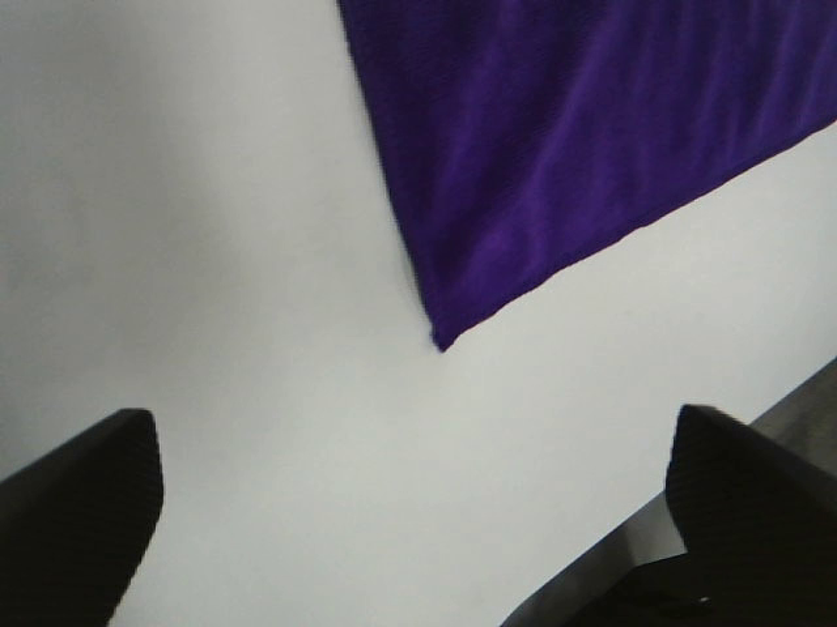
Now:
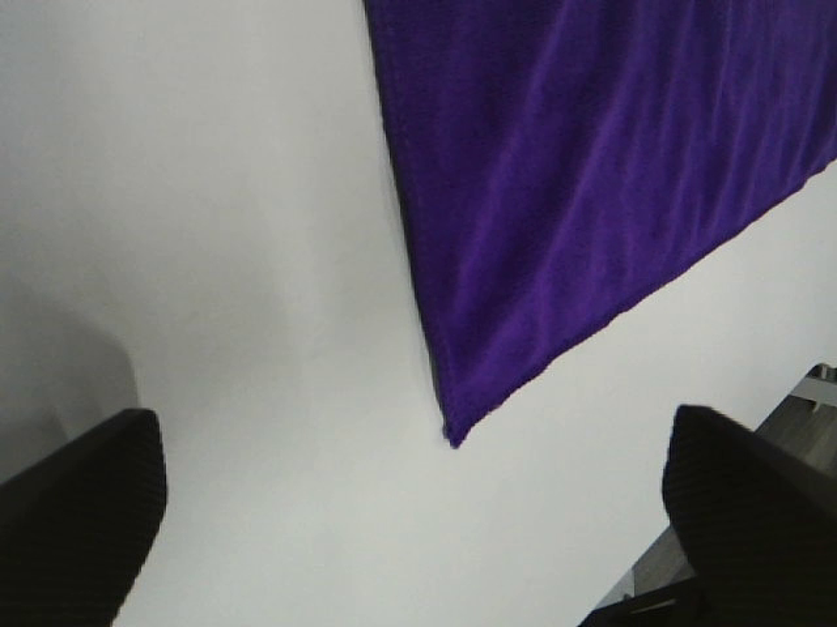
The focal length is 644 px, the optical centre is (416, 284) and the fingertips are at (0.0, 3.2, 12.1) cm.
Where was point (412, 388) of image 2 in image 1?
[396, 295]
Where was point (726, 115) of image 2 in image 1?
[768, 16]
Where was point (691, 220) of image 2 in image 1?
[725, 130]
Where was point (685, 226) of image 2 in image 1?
[718, 137]
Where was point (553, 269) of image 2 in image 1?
[547, 182]
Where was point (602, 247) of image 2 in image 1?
[608, 160]
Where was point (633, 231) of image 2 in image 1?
[648, 143]
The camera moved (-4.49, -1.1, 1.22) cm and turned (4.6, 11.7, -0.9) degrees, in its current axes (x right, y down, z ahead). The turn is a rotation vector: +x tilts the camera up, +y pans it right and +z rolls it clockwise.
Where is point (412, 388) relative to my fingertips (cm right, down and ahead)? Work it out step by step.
Same point in image 1: (396, 295)
Lens distortion: small
Without the rotation = (396, 295) rotated by (-4.6, -11.7, 0.9) degrees = (261, 347)
Shift in x = 261 − 412 = -151 px
Pixels from centre = 261 − 416 = -155 px
Depth = (focal length × move right − pixels from centre × move ahead) ÷ shift = (644 × (-4.49) − (-155) × 1.22) ÷ (-151) = (-2891.56 − (-189.1)) ÷ (-151) = -2702.46 ÷ (-151) = 17.9 cm
Right of the camera = (x − centre x) × depth ÷ focal length = (412 − 416) × 17.9 ÷ 644 = -0.1 cm
Down from the camera = (y − centre y) × depth ÷ focal length = (388 − 284) × 17.9 ÷ 644 = 2.9 cm
From the fingertips = (right, down, depth) − fingertips = (-0.1, 2.9, 17.9) − (0.0, 3.2, 12.1) = (-0.1, -0.3, 5.8) cm
Between the fingers? no
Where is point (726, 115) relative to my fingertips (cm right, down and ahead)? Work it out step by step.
Same point in image 1: (768, 16)
Lens distortion: small
Without the rotation = (768, 16) rotated by (-4.6, -11.7, 0.9) degrees = (609, 98)
Shift in x = 609 − 726 = -117 px
Pixels from centre = 609 − 416 = 193 px
Depth = (focal length × move right − pixels from centre × move ahead) ÷ shift = (644 × (-4.49) − 193 × 1.22) ÷ (-117) = (-2891.56 − 235.46) ÷ (-117) = -3127.02 ÷ (-117) = 26.7 cm
Right of the camera ≈ 12.7 cm
Down from the camera ≈ -6.9 cm
From the fingertips = (right, down, depth) − fingertips = (12.7, -6.9, 26.7) − (0.0, 3.2, 12.1) = (12.7, -10.1, 14.6) cm
Between the fingers? no
